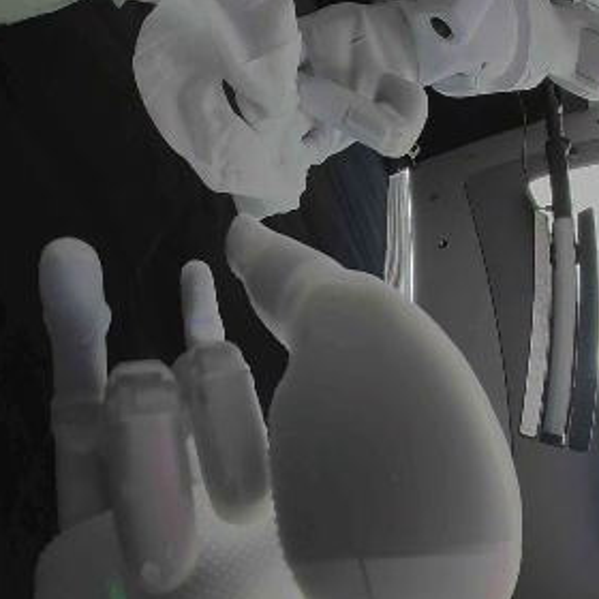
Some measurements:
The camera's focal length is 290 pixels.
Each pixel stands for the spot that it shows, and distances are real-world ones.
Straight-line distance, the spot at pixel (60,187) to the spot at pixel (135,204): 0.161 m.
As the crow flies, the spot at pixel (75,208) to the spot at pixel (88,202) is 0.029 m.
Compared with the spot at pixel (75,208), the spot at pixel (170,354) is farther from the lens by 0.134 m.
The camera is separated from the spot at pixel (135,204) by 0.527 m.
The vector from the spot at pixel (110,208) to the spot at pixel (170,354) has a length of 0.267 m.
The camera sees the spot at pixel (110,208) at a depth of 0.476 m.
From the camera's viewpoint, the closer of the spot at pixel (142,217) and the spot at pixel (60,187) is the spot at pixel (60,187).
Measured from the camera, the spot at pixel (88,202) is 0.435 m away.
